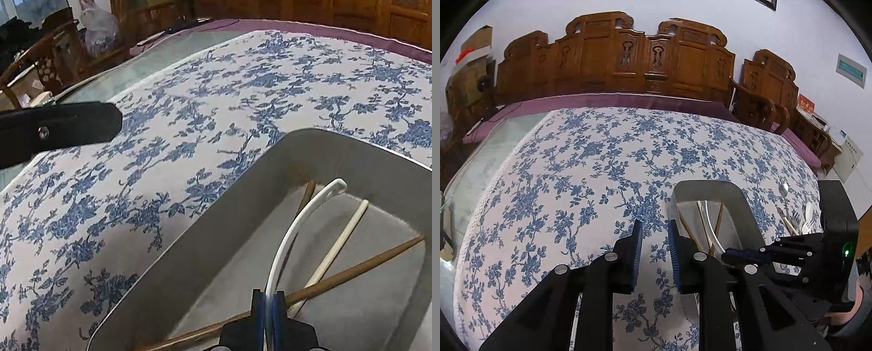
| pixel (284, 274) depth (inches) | 6 |
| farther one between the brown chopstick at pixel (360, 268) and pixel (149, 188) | pixel (149, 188) |
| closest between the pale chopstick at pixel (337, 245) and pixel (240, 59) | pale chopstick at pixel (337, 245) |
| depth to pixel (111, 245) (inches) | 9 |
